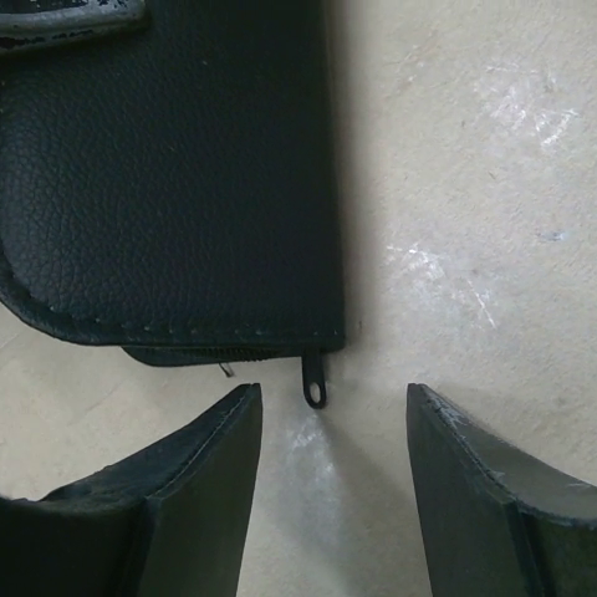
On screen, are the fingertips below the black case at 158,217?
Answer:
yes
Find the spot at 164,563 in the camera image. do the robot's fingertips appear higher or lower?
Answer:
higher
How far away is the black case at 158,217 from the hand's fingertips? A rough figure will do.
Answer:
7 centimeters
